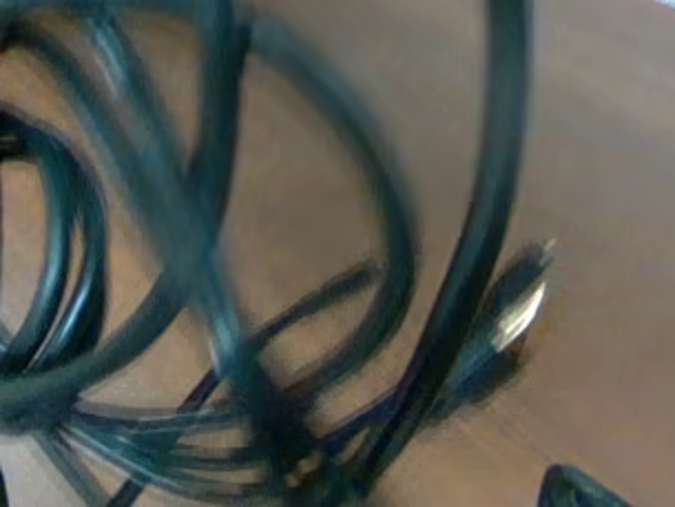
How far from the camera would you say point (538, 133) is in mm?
535

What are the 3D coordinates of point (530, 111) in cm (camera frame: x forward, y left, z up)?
(54.9, -14.3, 10.6)

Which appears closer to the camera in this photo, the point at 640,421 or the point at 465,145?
the point at 640,421

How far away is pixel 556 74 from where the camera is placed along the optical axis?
572 mm

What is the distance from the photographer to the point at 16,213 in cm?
52.5

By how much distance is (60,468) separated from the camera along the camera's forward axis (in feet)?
1.325

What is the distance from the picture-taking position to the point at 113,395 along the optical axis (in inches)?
16.94

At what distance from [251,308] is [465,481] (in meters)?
0.167

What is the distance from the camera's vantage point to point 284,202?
0.513m

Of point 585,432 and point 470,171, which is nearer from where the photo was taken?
point 585,432

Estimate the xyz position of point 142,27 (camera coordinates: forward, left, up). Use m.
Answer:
(0.655, 0.182, 0.211)

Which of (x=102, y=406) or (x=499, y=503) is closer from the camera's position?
(x=499, y=503)

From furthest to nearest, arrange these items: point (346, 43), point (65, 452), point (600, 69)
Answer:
1. point (346, 43)
2. point (600, 69)
3. point (65, 452)

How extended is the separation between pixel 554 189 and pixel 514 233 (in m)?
0.048

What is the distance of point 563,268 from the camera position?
463 millimetres

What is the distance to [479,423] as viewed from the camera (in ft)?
1.330

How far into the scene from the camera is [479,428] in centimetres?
40.4

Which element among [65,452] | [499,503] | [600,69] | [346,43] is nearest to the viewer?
[499,503]

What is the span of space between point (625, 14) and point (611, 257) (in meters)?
0.254

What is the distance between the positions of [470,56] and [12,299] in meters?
0.400

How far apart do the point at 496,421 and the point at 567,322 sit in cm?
8.0

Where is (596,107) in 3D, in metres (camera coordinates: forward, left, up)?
(0.546, -0.190, 0.108)

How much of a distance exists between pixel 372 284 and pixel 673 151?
0.234 meters
